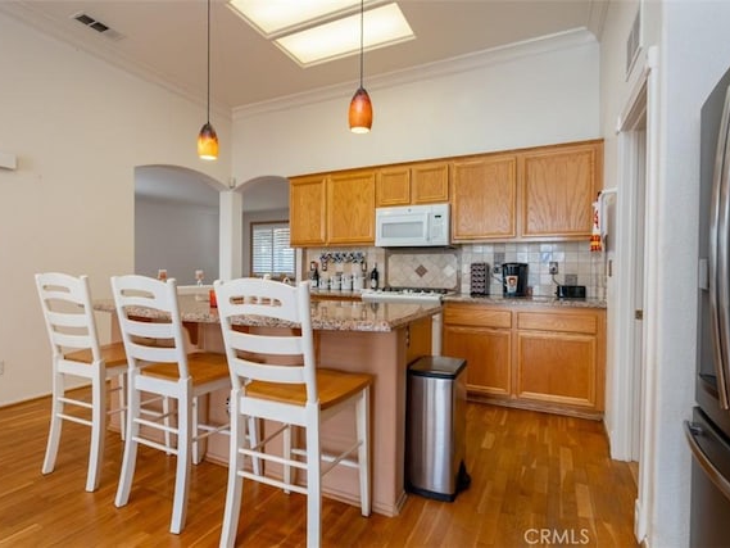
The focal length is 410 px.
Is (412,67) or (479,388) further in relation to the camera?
(412,67)

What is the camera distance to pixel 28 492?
6.42 ft

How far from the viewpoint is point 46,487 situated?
201 cm

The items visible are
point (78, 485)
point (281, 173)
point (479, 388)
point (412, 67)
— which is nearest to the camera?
point (78, 485)

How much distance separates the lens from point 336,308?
2.13 m

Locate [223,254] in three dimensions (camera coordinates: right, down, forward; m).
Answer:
(-1.93, -0.26, 5.48)

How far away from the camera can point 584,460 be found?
2458 millimetres

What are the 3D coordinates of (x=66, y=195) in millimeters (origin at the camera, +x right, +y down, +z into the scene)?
(-2645, -692, 3501)

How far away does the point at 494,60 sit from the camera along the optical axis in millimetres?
3910

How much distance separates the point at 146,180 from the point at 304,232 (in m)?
4.29

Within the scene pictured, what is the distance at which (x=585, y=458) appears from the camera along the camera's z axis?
2.48m

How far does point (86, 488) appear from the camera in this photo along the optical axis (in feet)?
6.54

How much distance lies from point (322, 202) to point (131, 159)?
6.55 ft

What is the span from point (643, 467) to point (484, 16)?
3.29 m

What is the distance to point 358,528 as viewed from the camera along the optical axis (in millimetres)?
1758

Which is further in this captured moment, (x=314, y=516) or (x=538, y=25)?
(x=538, y=25)

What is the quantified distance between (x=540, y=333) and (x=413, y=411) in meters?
1.69

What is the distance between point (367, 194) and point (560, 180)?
5.93ft

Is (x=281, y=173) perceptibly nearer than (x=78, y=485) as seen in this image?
No

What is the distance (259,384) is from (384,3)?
9.73ft

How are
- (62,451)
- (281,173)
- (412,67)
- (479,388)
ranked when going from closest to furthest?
(62,451)
(479,388)
(412,67)
(281,173)

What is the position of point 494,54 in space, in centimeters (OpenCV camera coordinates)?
(122, -207, 387)

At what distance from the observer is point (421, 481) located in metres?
2.01
